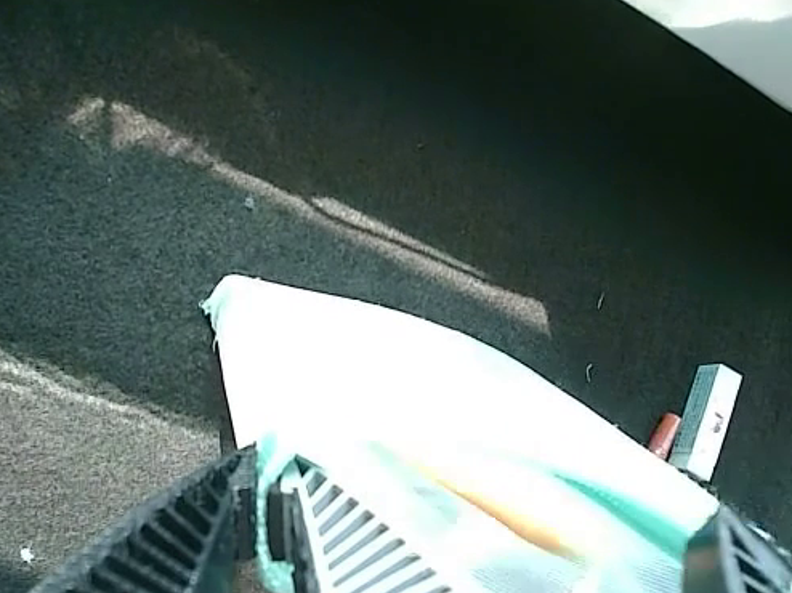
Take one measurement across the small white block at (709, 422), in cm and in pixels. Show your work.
True span ≈ 2.2 cm
Edges: (683, 414), (726, 428)
Apparent span = √((726 - 683)² + (428 - 414)²) = 45 px
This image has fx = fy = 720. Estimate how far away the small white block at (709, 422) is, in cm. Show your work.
Depth = focal length × true span / apparent span = 720 × 2.2 / 45 = 35.2 cm
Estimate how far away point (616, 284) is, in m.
0.356
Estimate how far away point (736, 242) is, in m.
0.374
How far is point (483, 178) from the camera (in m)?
0.345
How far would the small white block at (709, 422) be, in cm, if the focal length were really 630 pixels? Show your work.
Depth = focal length × true span / apparent span = 630 × 2.2 / 45 = 30.8 cm
